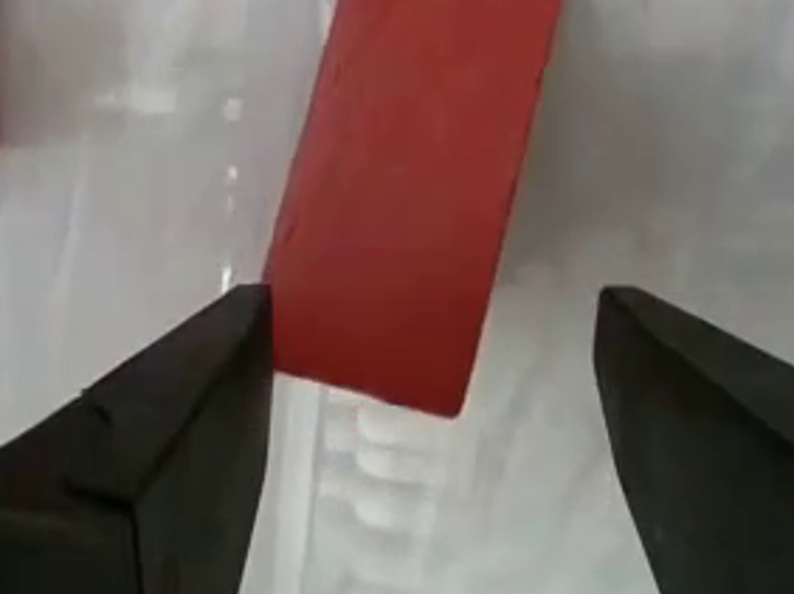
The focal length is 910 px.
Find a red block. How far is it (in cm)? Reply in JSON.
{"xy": [415, 156], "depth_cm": 11.4}
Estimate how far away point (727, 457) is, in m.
0.07
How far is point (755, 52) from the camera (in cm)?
12.6
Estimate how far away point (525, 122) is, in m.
0.11
